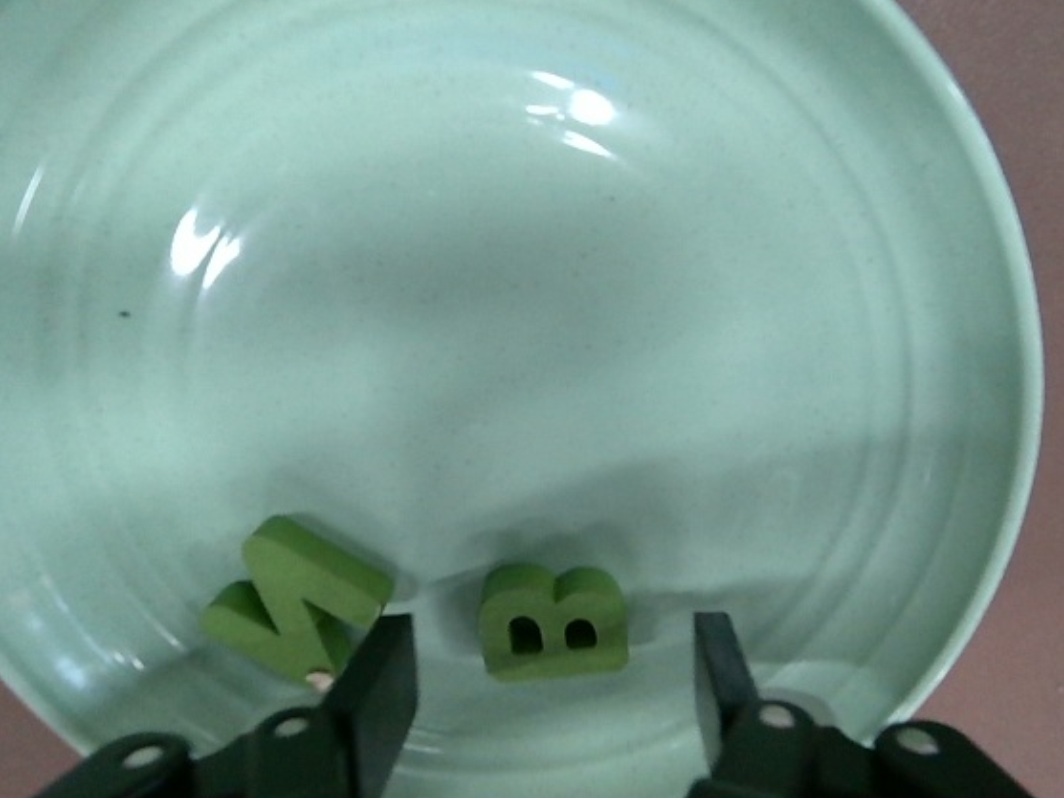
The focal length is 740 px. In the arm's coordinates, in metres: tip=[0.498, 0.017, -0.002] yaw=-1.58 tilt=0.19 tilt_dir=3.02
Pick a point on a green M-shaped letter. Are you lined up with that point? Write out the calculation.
Green M-shaped letter: pixel (291, 594)
Spot straight below the gripper: (552, 645)
Offset right in the image ~ -0.054 m
Offset up in the image ~ 0.018 m
Image right, in the arm's axes = (cos(yaw), sin(yaw)) = (cos(-1.58), sin(-1.58)) = (-0.009, -1.000)
Image up, in the arm's axes = (-sin(yaw), cos(yaw)) = (1.000, -0.009)
Move = offset right * image right + offset up * image up = -0.054 * (-0.009, -1.000) + 0.018 * (1.000, -0.009) = (0.018, 0.054) m
Goal = tip + move = (0.498, 0.017) + (0.018, 0.054) = (0.516, 0.071) m
Distance to move = sqrt(0.018**2 + 0.054**2) = 0.057 m
Lined up (within 0.02 m)? 0.057 >= 0.02, so no
